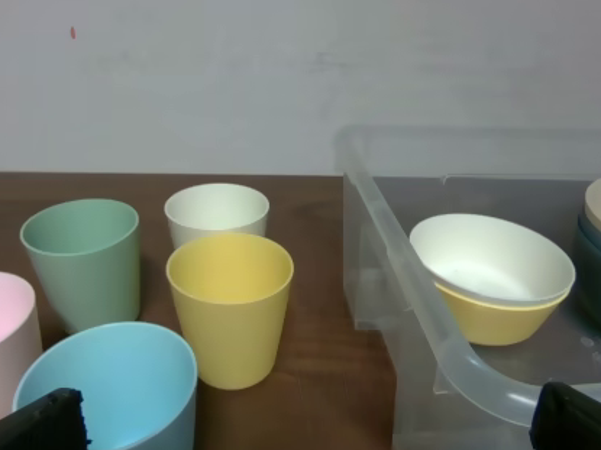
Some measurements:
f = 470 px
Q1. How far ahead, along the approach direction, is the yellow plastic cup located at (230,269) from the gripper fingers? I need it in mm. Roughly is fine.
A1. 217 mm ahead.

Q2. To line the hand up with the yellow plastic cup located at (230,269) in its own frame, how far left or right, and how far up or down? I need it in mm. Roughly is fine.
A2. In the gripper frame, pointing the fingers straight at the yellow plastic cup located at (230,269) calls for a shift of 48 mm left and 89 mm down.

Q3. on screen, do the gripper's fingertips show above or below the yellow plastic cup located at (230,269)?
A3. The gripper's fingertips appear below the yellow plastic cup located at (230,269) in the picture.

